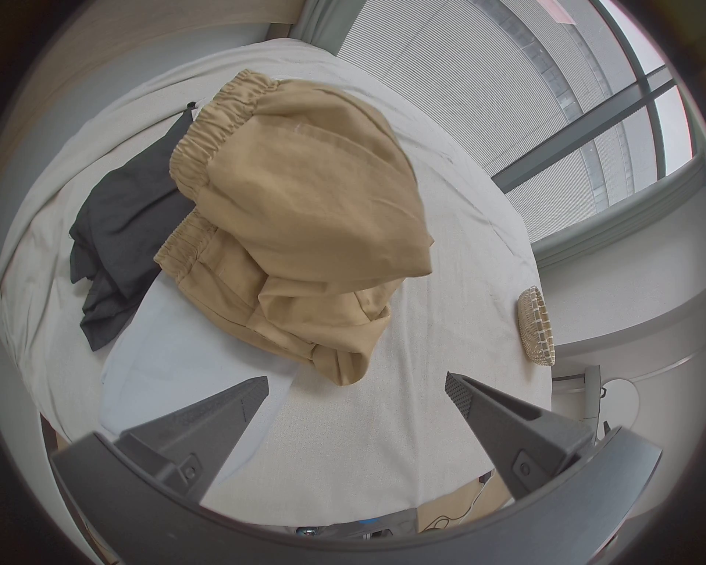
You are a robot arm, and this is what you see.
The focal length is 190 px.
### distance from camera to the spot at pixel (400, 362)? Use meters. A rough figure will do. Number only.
0.25

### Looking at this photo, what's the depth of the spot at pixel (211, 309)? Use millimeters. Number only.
136

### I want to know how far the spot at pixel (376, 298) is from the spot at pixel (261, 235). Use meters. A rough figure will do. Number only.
0.13

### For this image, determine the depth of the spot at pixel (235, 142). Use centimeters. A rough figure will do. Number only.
8

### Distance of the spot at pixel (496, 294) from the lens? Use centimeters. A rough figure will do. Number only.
45

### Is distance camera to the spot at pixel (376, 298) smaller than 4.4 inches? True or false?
false

